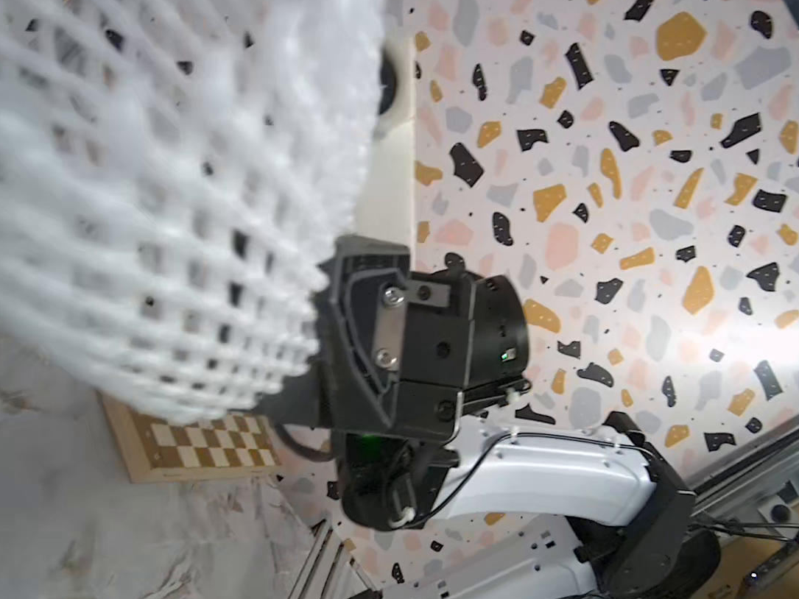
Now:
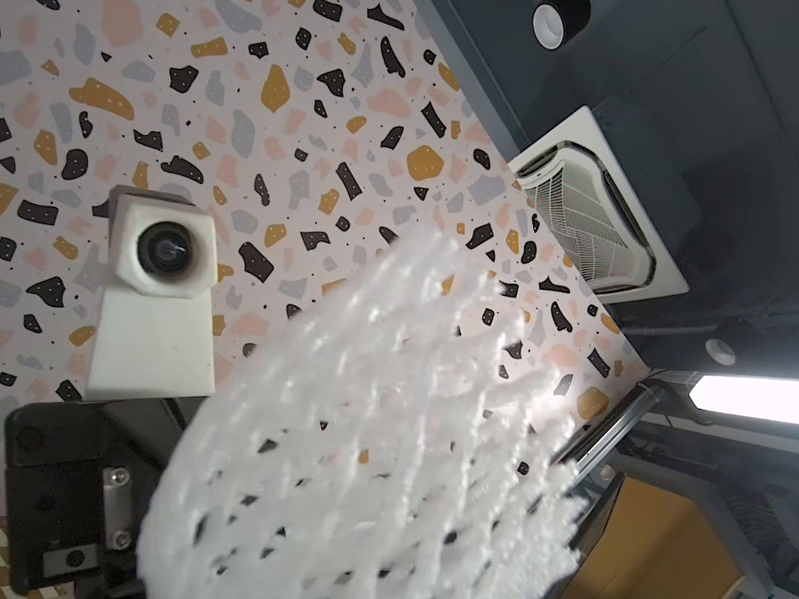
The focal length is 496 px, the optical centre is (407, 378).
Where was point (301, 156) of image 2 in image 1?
[527, 39]
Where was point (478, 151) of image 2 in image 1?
[757, 14]
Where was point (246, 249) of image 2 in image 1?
[457, 150]
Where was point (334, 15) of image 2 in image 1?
out of view
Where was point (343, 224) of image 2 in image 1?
[566, 120]
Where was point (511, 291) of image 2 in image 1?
[775, 203]
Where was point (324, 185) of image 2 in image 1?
[549, 73]
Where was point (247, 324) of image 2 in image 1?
[451, 232]
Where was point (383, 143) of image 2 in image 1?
[628, 14]
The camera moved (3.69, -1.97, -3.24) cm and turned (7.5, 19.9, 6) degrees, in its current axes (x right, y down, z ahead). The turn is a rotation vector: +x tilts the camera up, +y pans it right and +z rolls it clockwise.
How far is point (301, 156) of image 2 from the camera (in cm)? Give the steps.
Match in image 1: (527, 39)
Lens distortion: small, but non-square pixels can throw off triangulation
Depth: about 75.5 cm
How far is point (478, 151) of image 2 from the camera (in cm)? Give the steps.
Match in image 1: (757, 14)
Lens distortion: small, but non-square pixels can throw off triangulation
Depth: about 84.4 cm
